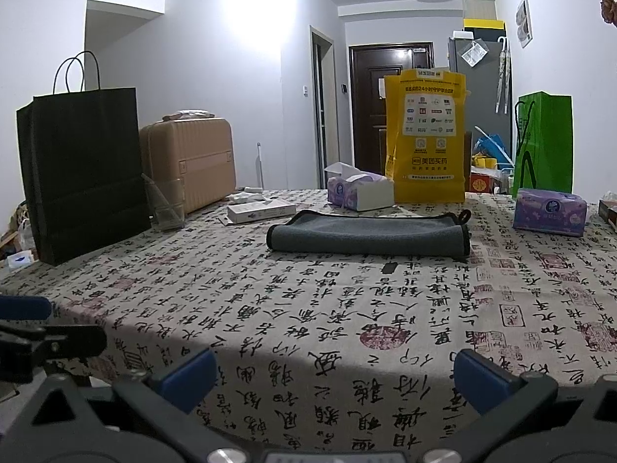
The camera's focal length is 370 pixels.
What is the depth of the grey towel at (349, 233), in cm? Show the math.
True span ≈ 28.4 cm
Endpoints: (267, 233), (468, 233)
Apparent span = 468 - 267 = 201 px
Depth = focal length × true span / apparent span = 370 × 28.4 / 201 = 52.3 cm
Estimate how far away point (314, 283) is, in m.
0.428
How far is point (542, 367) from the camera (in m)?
0.246
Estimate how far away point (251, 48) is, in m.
2.822
